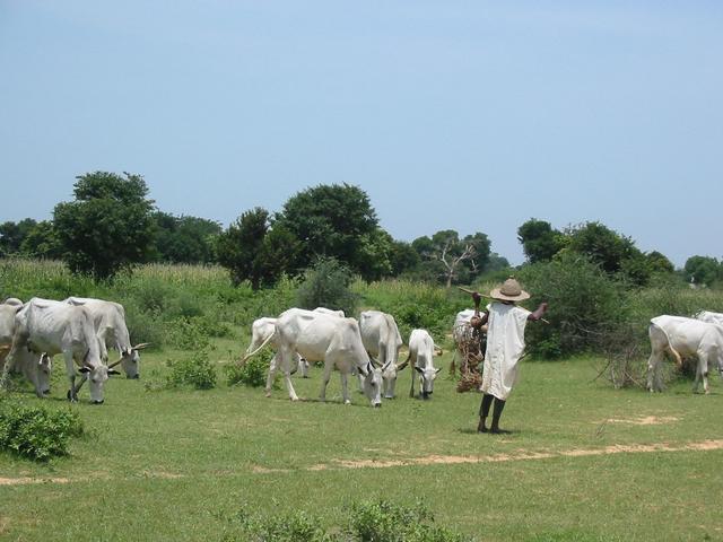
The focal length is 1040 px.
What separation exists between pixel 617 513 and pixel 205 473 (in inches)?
181

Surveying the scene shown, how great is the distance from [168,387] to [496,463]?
9.73 metres

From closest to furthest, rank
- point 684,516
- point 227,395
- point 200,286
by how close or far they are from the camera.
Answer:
point 684,516 → point 227,395 → point 200,286

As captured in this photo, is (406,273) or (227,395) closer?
(227,395)

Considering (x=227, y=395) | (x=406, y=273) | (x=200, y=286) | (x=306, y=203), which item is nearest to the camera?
(x=227, y=395)

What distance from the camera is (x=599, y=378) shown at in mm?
25734

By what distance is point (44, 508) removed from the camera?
31.9 ft

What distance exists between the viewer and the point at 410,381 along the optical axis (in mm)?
25781

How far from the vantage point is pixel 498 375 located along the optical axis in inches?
617

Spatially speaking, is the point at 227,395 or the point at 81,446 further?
the point at 227,395

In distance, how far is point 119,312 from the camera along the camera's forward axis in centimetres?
2452

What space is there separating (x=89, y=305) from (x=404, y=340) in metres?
12.2

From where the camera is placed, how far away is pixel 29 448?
11922mm

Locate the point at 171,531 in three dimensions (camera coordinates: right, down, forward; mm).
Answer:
(-1671, 2285, 9125)

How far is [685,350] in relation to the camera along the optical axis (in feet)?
79.2

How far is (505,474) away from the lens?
1226cm

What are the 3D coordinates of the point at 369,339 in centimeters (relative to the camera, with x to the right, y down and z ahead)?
(19, 155, 2353)

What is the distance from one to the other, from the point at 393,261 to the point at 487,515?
69143 mm

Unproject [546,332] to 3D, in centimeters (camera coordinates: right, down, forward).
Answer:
(562, 187, 3162)

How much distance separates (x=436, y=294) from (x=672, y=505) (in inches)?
1386

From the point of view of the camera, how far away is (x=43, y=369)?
1912 centimetres

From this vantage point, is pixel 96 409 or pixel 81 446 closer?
pixel 81 446

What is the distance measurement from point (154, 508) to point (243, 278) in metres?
40.3
